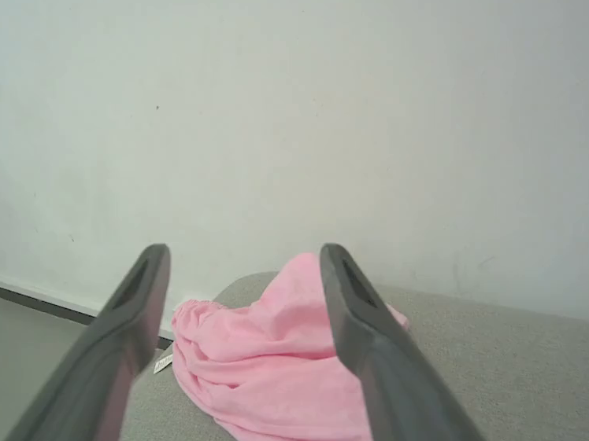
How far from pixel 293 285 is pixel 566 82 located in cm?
40.5

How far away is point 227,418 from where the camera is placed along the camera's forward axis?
0.301m

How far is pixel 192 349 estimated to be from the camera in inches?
13.69

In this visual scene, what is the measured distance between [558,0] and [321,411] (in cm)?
48.6

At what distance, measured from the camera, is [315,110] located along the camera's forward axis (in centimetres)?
57.2

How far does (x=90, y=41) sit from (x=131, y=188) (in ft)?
0.937

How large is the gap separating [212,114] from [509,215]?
47.0cm

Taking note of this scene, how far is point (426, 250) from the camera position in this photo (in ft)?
2.046

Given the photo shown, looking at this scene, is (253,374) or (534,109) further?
(534,109)

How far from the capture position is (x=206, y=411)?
31.6cm

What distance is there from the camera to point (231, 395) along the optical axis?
299mm

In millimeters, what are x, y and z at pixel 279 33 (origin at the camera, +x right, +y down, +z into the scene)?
(-22, -267, 536)

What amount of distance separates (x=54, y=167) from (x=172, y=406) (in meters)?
0.703

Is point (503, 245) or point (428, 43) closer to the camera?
point (428, 43)

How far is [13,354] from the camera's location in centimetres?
95.4

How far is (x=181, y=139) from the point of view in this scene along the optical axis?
672mm

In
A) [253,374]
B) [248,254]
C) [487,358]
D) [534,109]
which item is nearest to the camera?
[253,374]

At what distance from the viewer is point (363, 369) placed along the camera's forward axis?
3.20 inches

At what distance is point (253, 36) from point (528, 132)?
15.28 inches

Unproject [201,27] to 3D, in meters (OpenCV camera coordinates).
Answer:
(-0.142, -0.296, 0.566)

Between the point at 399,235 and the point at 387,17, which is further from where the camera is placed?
the point at 399,235

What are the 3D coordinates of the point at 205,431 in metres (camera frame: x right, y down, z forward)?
(-0.071, 0.169, 0.309)

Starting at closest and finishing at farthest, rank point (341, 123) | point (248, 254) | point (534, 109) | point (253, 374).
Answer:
point (253, 374), point (534, 109), point (341, 123), point (248, 254)
